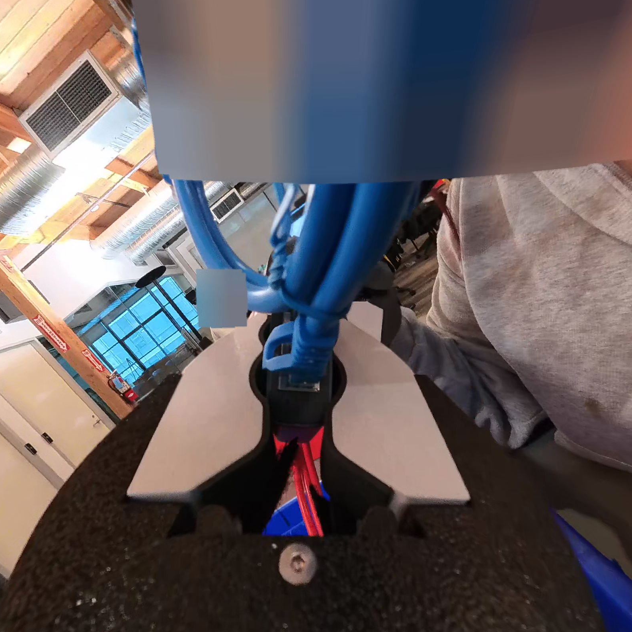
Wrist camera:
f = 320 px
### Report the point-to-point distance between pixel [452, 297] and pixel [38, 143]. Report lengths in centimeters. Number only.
298.9

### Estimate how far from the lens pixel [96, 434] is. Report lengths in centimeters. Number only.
438.2

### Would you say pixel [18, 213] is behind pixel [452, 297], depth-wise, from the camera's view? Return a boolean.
true

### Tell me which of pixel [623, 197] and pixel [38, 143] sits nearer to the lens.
pixel [623, 197]

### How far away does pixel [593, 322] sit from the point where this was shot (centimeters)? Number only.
21.9

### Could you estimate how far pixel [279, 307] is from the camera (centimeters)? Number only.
7.5

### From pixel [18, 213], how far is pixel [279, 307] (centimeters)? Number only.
341.7

